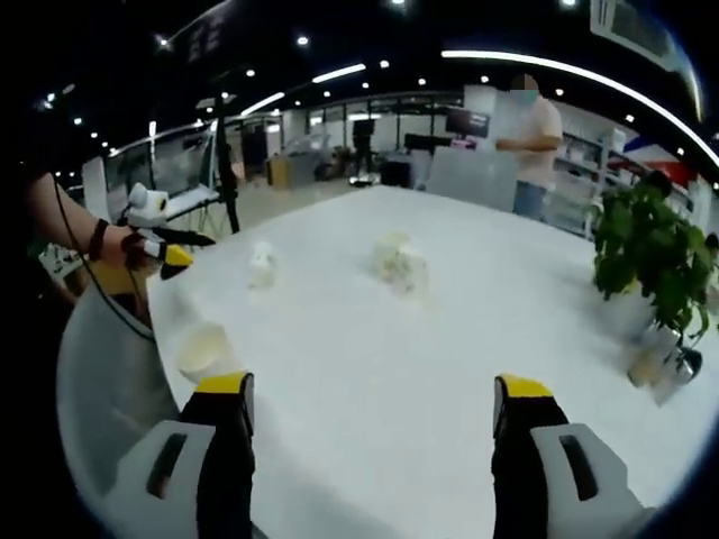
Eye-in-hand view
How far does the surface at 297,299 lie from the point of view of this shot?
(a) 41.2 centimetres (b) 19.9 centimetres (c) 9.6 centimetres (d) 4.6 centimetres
a
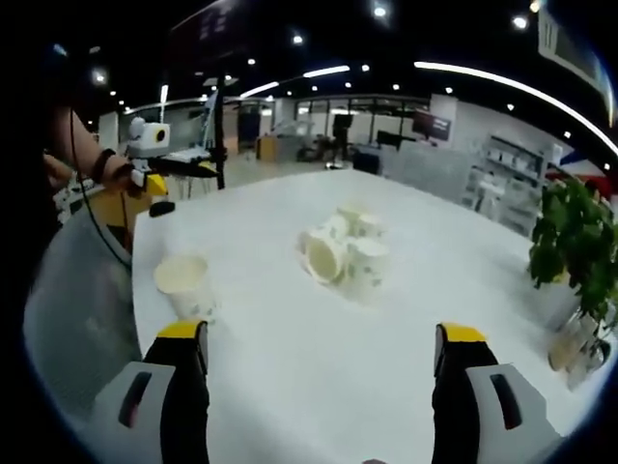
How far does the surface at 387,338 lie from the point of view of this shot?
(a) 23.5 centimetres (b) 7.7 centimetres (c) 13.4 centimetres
a
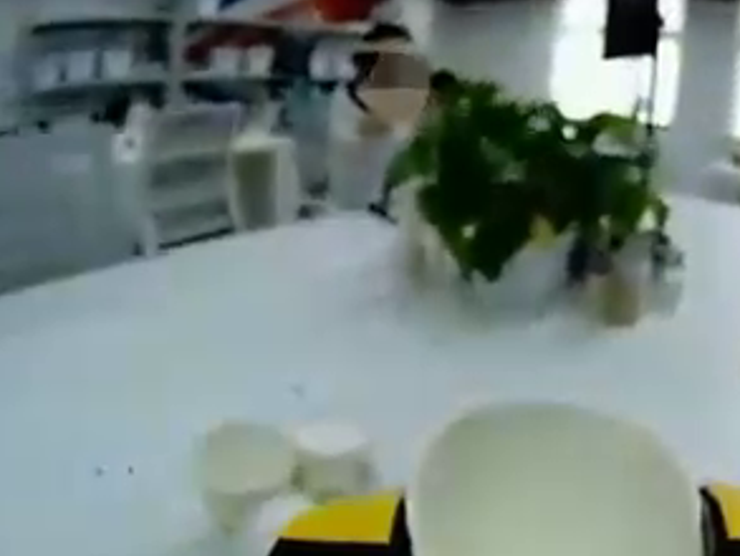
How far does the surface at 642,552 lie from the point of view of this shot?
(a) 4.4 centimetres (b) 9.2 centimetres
b
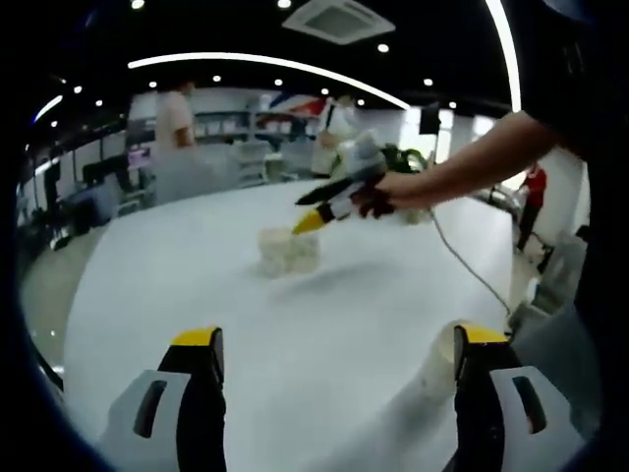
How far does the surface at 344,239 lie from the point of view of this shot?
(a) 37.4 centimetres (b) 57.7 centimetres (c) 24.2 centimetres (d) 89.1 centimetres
b
